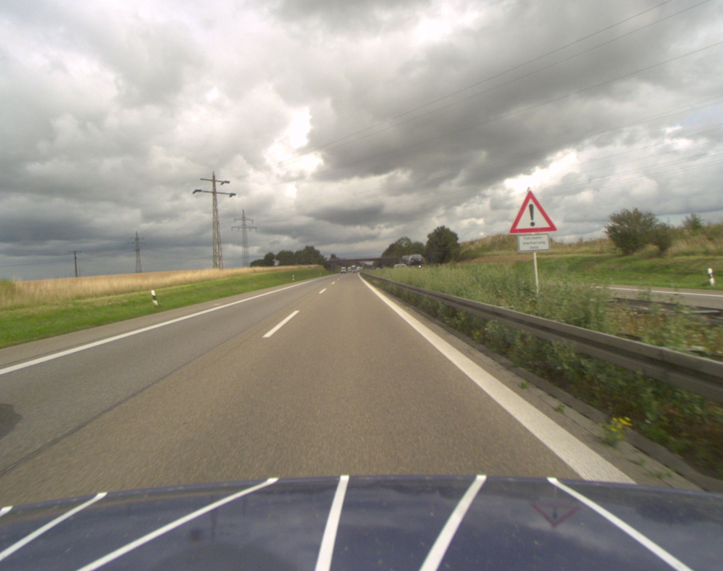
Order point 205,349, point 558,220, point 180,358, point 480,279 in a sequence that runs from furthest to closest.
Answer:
point 480,279 > point 558,220 > point 205,349 > point 180,358

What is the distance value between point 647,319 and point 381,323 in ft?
22.4

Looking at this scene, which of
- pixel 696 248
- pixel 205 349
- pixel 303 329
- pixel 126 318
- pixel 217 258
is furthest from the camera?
pixel 217 258

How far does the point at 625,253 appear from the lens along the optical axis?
33.4 meters

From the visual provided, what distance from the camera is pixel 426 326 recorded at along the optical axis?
37.8 feet

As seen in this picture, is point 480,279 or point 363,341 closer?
point 363,341

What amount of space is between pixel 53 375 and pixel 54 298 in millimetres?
14543

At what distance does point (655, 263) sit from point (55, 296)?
3442 centimetres

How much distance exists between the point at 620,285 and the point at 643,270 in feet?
16.7

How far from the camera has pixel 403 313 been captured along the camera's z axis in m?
14.4

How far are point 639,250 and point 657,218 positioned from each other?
256 centimetres

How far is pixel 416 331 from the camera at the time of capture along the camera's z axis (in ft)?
34.8

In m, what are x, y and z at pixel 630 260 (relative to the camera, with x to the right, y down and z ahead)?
(18.82, -1.77, 29.24)

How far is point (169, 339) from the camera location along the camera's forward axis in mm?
10178

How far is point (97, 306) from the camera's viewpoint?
18911 mm

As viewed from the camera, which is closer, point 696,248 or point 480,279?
point 480,279

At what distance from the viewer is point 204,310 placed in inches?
702

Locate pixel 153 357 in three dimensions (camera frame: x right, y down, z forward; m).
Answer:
(-4.24, 1.46, 8.07)

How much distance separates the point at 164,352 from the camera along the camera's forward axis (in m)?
8.54

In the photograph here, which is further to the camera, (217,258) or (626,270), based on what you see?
(217,258)

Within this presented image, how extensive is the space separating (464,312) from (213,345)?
19.2ft

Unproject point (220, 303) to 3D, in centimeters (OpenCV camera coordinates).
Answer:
(-759, 96, 2129)

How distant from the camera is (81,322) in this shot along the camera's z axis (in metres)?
13.6
